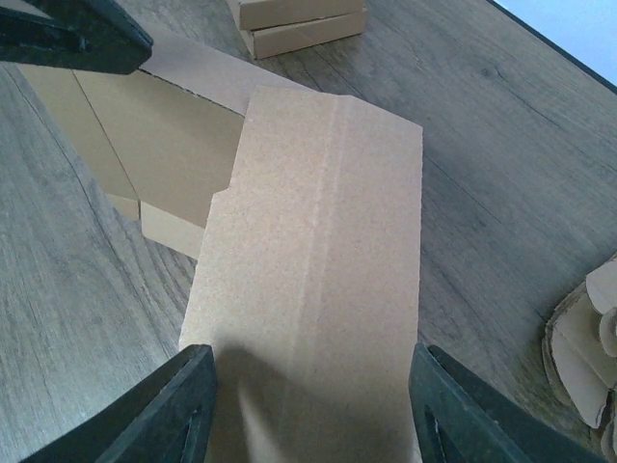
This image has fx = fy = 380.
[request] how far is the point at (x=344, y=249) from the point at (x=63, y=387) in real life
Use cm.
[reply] Around 28.5 cm.
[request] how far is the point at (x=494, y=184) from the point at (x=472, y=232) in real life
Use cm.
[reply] Around 5.9 cm.
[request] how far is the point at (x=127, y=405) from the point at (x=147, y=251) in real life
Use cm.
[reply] Around 28.6 cm.
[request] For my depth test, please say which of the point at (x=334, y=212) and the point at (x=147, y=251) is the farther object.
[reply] The point at (x=147, y=251).
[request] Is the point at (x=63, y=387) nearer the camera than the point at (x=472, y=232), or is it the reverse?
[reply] The point at (x=63, y=387).
